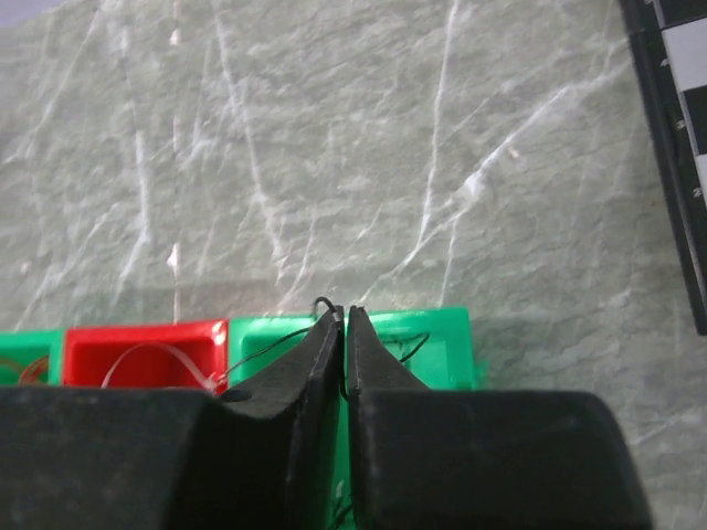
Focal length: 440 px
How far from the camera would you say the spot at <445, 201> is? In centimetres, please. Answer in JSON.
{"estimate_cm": 27.4}
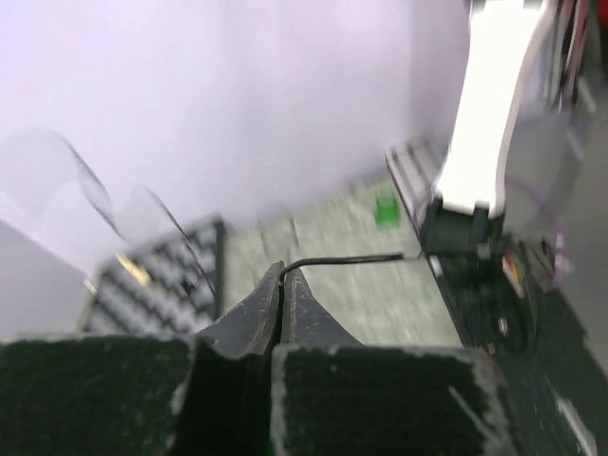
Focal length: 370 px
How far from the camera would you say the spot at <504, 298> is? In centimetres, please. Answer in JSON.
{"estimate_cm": 45.4}
